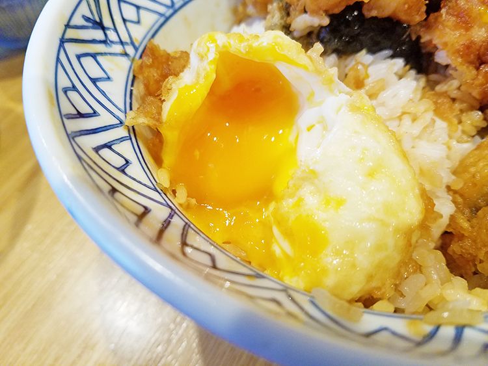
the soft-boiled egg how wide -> 4.1cm
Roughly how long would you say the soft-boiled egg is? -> 6.1cm
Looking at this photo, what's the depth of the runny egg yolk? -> 13.3cm
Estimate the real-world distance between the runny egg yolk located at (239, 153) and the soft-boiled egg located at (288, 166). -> 1.0cm
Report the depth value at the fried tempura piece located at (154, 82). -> 13.8cm
